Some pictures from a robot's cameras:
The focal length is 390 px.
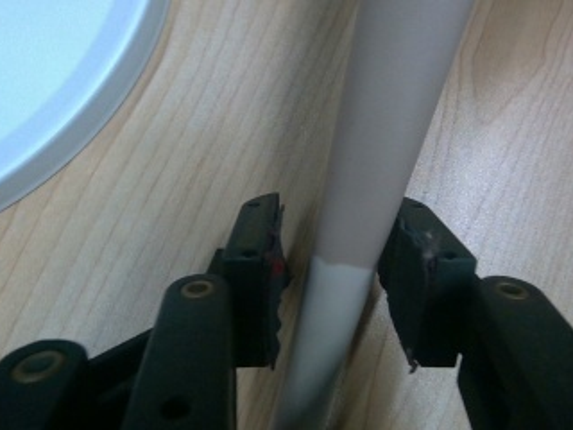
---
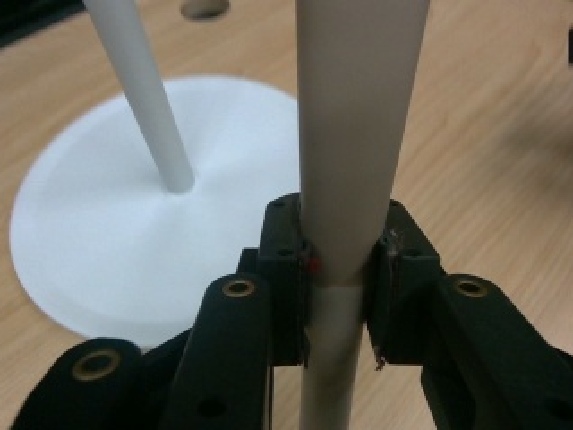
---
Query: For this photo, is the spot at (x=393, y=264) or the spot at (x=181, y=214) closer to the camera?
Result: The spot at (x=393, y=264), I think.
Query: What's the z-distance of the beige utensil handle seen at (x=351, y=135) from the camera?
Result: Around 6.4 centimetres.
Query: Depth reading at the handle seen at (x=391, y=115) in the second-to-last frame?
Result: Depth: 6.1 centimetres.
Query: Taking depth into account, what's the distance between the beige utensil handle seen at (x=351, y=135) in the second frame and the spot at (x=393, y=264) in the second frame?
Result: About 2.8 centimetres, straight-line.
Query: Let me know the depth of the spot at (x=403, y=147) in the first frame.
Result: It's roughly 6.4 centimetres from the lens.
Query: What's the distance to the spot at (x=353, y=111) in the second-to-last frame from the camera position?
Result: Close to 6.4 centimetres.
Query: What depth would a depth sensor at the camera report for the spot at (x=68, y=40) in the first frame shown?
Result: That's 12.5 centimetres.
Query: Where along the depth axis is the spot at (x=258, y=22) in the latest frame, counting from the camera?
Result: 36.8 centimetres from the camera.
